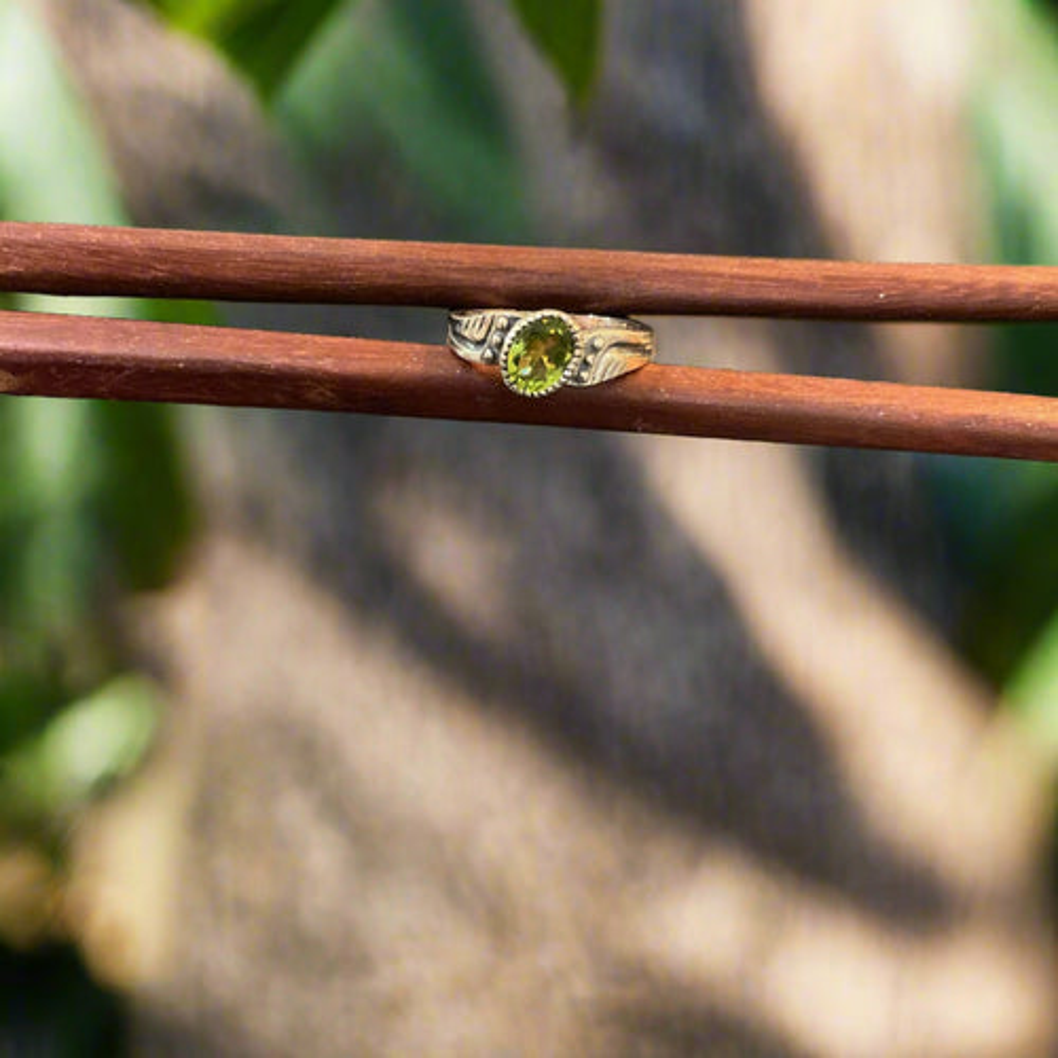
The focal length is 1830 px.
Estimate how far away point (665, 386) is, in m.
0.183
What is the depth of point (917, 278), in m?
0.184
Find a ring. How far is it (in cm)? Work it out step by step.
Location: (551, 345)
Endpoints: (449, 339), (652, 352)
Size in pixels = sqrt((652 - 449)^2 + (352 - 339)^2) = 203 px
Actual size: about 2.0 cm
Distance from the camera = focal length * actual size / size in pixels = 1830 * 2.0 / 203 = 18.0 cm
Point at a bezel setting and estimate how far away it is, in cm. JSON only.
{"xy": [566, 369], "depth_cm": 17.8}
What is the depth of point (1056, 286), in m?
0.184
